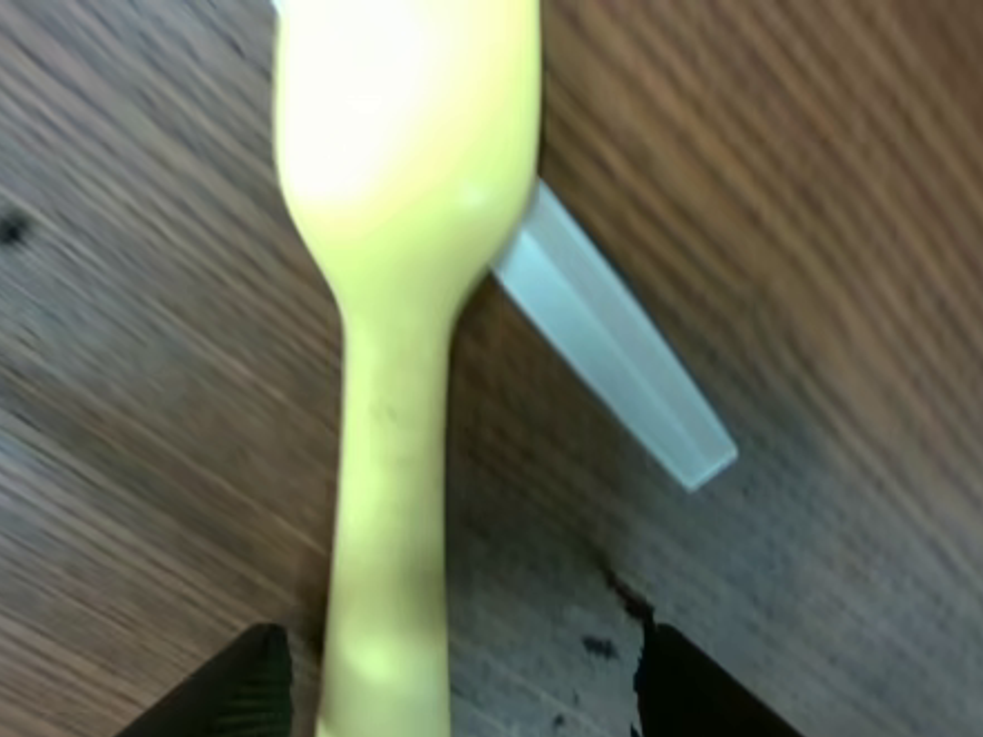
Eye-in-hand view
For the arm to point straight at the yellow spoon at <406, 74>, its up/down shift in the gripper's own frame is 70 millimetres up.
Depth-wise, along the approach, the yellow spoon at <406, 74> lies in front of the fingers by 7 millimetres.
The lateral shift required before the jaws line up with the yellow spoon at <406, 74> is 5 millimetres to the left.
